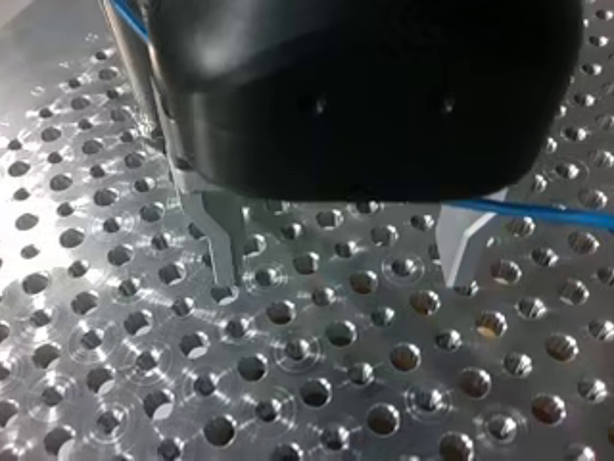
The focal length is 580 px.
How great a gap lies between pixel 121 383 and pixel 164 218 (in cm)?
6.2

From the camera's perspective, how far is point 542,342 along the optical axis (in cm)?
17.0

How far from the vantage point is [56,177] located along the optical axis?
22.2cm

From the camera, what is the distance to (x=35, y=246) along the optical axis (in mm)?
203

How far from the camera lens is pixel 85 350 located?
177mm

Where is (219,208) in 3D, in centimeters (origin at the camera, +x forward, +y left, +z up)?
(15.1, 2.3, 0.6)

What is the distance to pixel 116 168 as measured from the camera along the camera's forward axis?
223 millimetres

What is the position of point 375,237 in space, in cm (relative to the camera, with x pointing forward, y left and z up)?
(19.7, -2.3, -0.2)

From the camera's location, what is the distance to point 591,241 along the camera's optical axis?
19.1 centimetres

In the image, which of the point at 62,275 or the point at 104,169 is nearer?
the point at 62,275

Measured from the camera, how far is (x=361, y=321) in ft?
0.583

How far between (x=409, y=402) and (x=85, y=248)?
120mm

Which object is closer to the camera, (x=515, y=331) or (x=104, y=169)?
(x=515, y=331)

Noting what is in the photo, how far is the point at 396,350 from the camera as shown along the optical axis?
17.1cm

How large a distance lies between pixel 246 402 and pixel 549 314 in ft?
0.308

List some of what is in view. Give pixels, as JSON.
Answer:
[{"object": "cable", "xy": [578, 218]}]

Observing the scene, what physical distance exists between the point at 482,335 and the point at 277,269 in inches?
2.63

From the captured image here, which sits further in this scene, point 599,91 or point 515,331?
point 599,91
